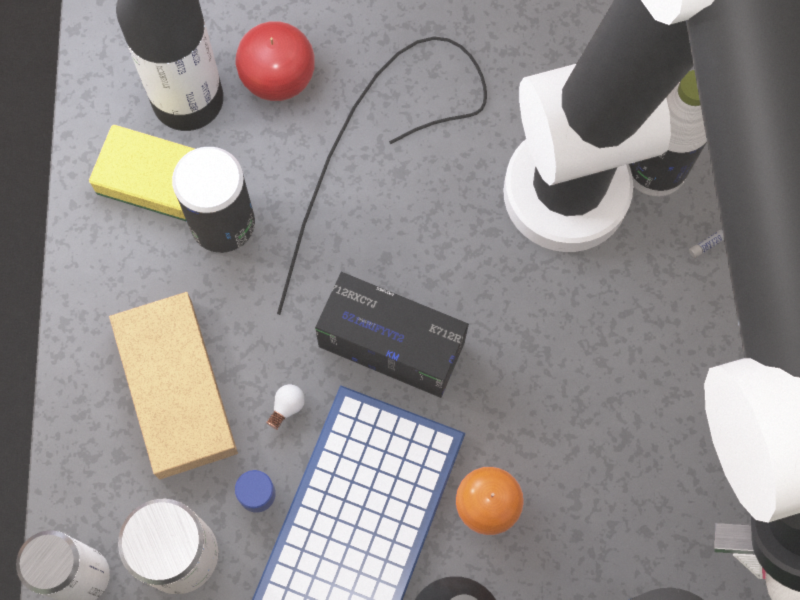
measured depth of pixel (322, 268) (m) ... 1.31
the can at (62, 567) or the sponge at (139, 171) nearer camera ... can
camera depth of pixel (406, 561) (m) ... 1.21
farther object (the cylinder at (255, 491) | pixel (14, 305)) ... pixel (14, 305)
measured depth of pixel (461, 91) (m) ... 1.37
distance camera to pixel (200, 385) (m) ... 1.24
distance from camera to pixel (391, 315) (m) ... 1.22
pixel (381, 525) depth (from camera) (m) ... 1.22
